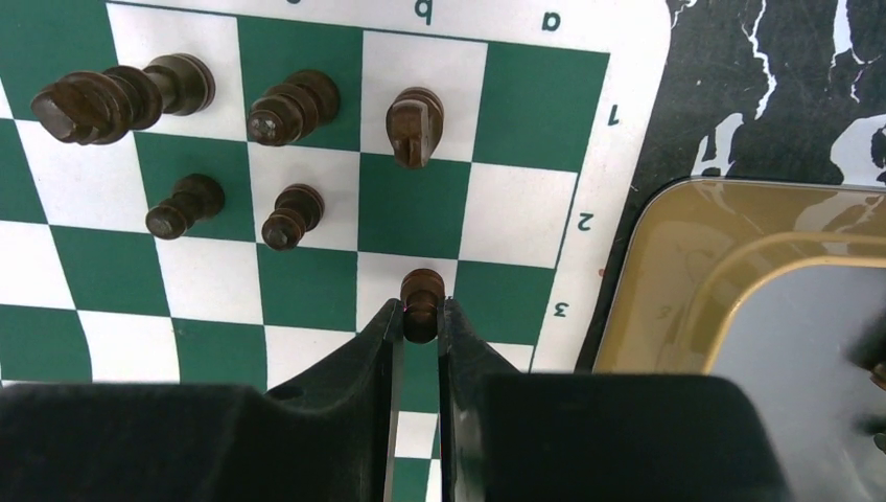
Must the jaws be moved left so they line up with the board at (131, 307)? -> yep
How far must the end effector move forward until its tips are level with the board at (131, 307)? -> 0.017 meters
